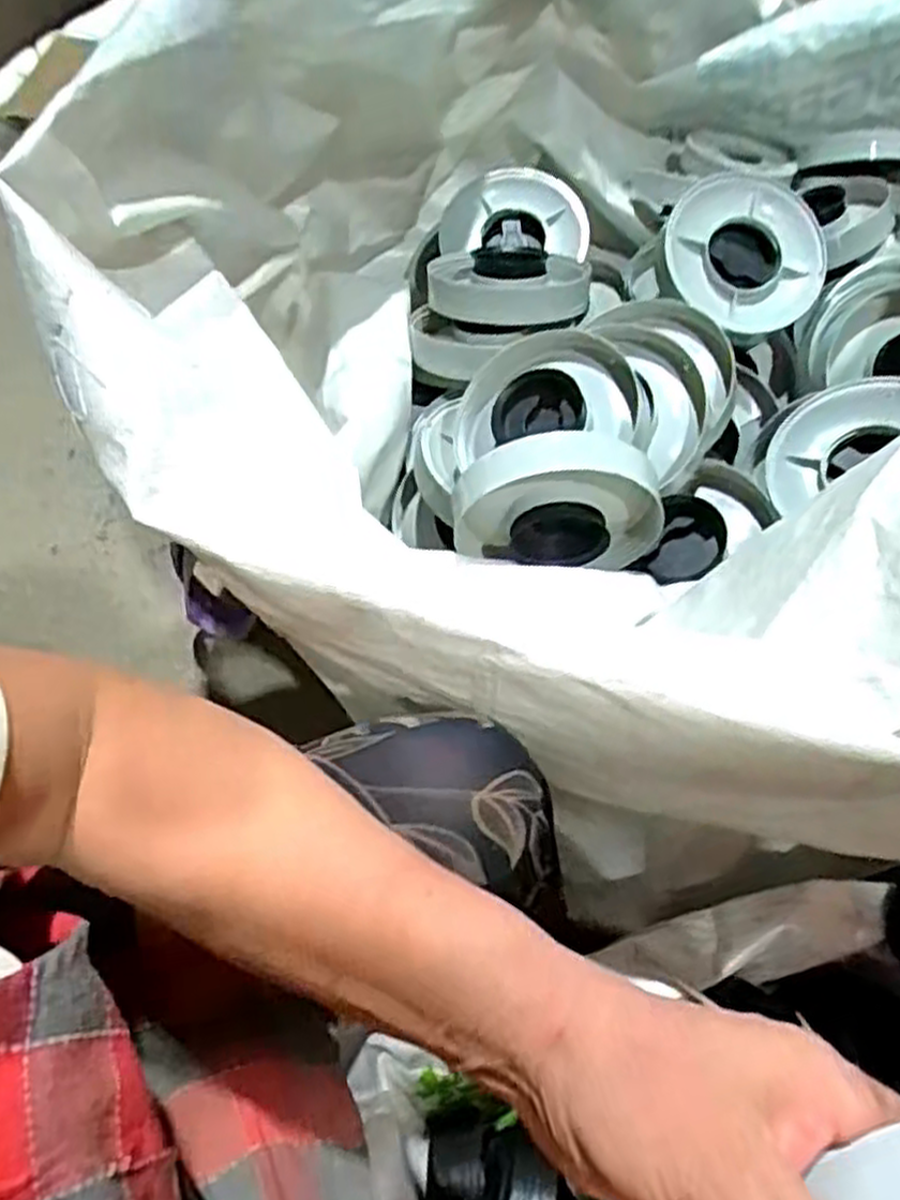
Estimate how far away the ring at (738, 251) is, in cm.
78.5
